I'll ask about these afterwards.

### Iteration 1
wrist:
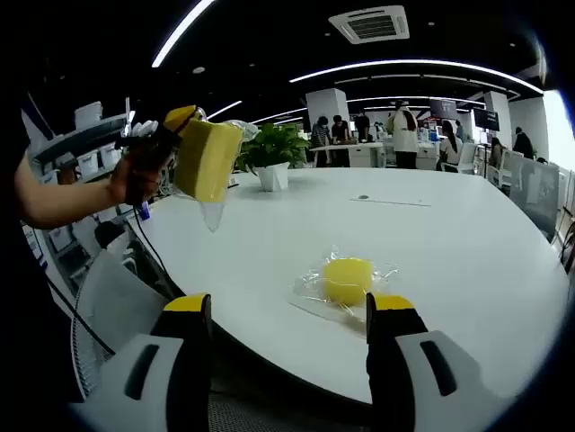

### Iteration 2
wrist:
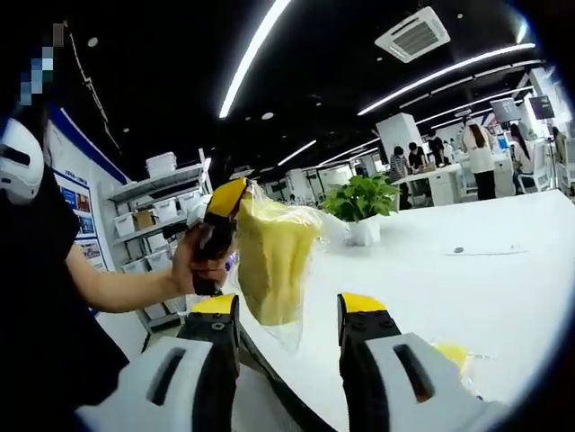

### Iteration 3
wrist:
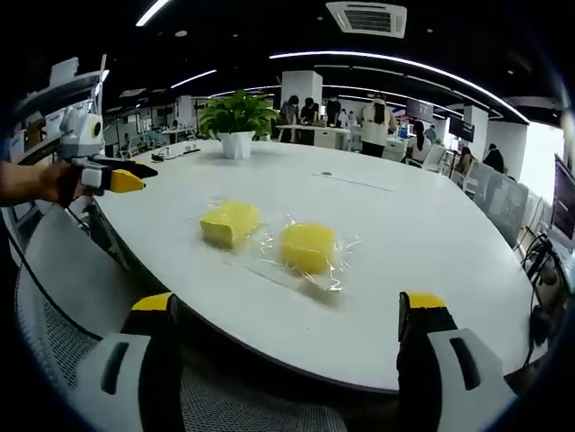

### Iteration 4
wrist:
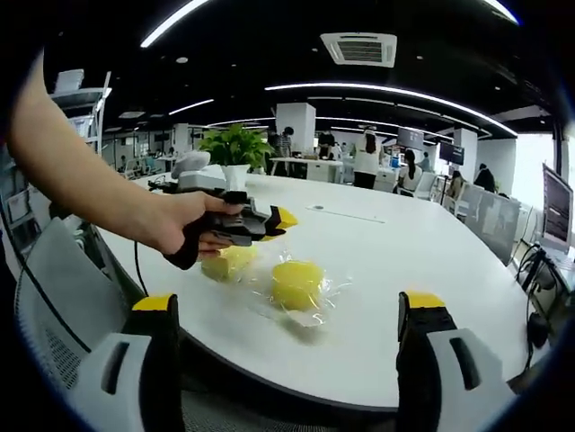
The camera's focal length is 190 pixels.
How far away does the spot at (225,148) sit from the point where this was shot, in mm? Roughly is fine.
about 789 millimeters

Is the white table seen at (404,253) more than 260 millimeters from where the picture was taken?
yes

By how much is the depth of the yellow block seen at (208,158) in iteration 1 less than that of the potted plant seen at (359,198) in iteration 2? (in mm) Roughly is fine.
575 millimeters

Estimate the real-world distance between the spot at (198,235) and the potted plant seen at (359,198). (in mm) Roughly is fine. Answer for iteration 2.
about 672 millimeters

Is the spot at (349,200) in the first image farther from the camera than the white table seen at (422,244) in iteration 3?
yes

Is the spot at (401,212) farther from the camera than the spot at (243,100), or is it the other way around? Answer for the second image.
the spot at (243,100)

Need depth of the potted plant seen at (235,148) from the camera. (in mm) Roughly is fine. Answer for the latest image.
about 777 millimeters

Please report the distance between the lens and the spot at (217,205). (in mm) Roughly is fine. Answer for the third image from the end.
about 179 millimeters

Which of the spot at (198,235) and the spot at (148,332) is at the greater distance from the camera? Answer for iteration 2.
the spot at (148,332)

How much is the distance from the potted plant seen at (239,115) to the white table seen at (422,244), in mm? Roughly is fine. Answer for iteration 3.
about 791 millimeters

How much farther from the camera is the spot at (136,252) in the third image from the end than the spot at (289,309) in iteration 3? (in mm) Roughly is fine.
1925 millimeters

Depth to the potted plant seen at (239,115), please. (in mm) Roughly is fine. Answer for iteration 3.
about 715 millimeters

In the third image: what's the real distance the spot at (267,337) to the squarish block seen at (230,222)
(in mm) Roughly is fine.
about 186 millimeters

